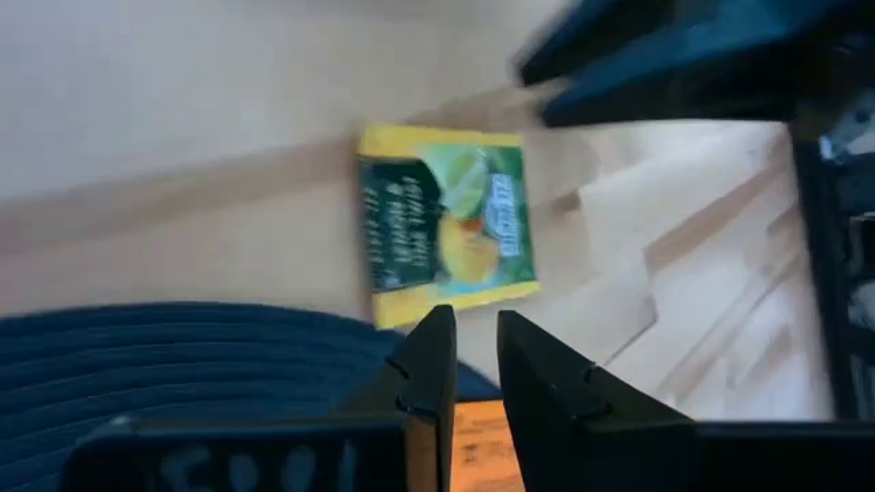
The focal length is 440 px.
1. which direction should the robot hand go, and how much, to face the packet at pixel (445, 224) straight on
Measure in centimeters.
0.9 cm to the left / 1.0 cm up
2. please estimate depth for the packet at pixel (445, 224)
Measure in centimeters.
15.8 cm
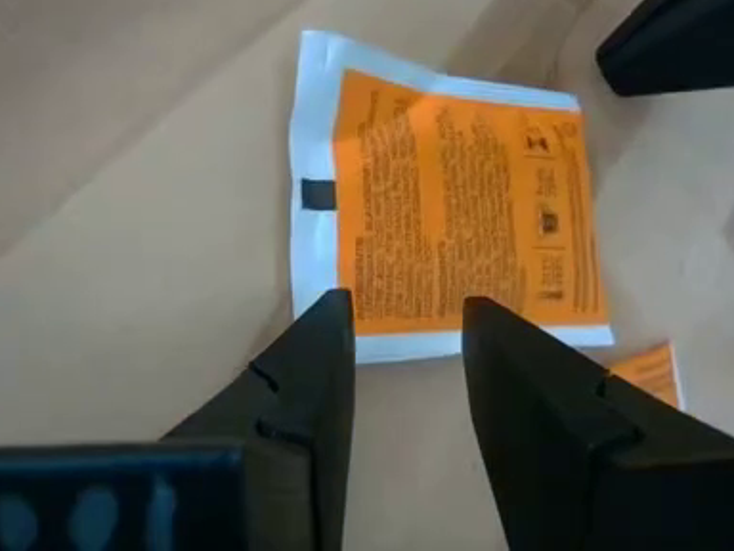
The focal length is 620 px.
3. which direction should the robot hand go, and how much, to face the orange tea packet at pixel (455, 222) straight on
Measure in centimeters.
1.1 cm to the right / 0.5 cm up
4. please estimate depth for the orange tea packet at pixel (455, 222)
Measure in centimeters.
14.1 cm
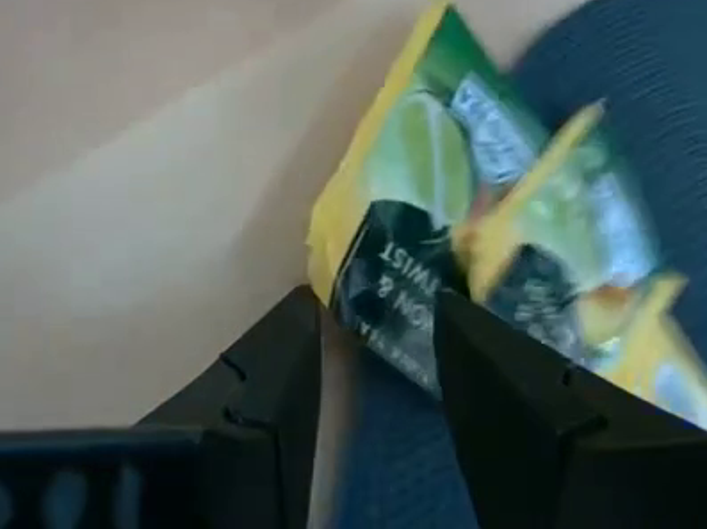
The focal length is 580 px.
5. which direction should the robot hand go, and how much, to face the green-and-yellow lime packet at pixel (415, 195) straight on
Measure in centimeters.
0.6 cm to the right / 1.9 cm up
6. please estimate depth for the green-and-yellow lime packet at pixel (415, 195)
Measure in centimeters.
11.6 cm
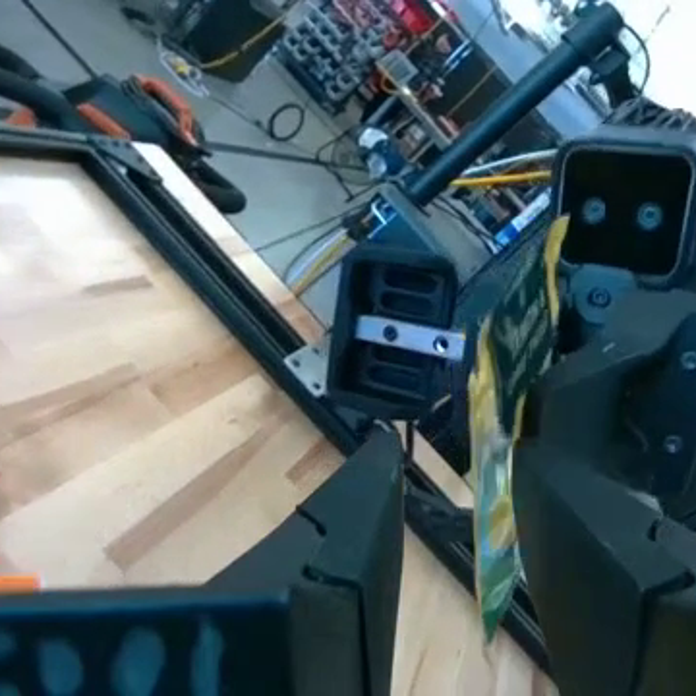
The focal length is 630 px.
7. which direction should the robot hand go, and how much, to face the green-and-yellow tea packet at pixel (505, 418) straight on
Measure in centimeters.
0.8 cm to the right / 0.4 cm up
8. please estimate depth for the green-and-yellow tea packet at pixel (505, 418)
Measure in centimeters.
11.7 cm
